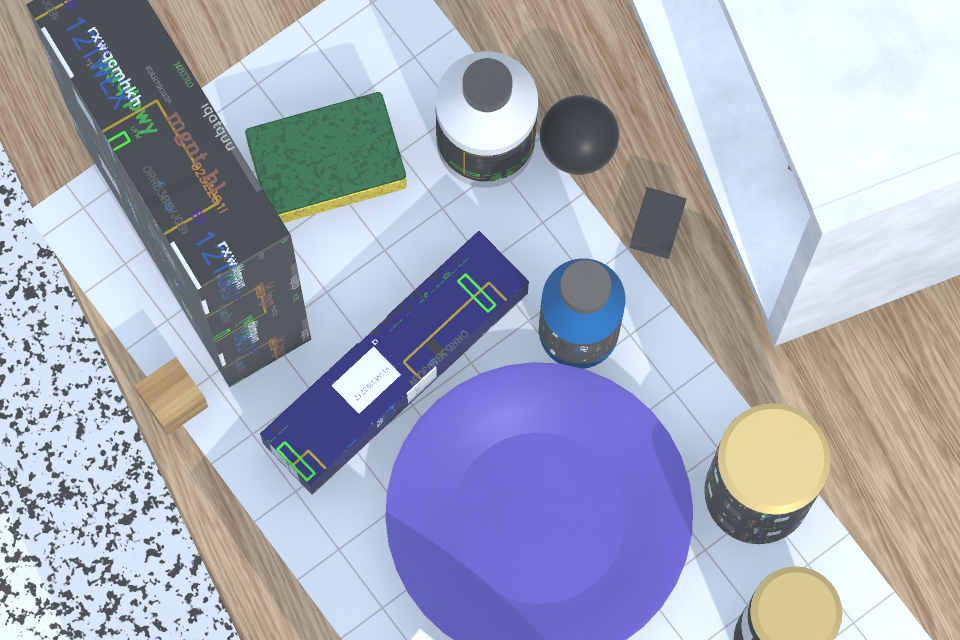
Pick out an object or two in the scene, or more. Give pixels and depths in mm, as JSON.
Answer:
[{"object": "bottle", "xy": [581, 313], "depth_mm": 2057}, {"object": "box", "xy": [395, 362], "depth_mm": 2127}]

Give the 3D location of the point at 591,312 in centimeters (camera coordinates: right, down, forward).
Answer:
(6.6, -0.4, 205.5)

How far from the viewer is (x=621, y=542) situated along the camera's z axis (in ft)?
7.009

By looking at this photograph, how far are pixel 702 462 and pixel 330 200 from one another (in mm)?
283

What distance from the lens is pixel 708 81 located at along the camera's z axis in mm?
2191

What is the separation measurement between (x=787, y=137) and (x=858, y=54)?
6.2 centimetres

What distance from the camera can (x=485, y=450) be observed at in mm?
2148

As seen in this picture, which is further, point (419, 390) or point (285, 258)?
point (419, 390)

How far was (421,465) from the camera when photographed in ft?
7.002

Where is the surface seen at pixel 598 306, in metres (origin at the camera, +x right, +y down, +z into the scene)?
(0.070, -0.008, 2.047)

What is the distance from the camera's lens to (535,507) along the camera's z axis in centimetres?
214.1

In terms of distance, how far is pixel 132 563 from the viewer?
9.125ft

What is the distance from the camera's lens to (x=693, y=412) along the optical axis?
2158 millimetres

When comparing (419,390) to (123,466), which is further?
(123,466)

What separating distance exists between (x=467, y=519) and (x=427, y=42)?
30.9 centimetres

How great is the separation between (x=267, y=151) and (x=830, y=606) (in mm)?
460

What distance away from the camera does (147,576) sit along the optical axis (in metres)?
2.779

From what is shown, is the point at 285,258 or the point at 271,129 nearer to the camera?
the point at 285,258
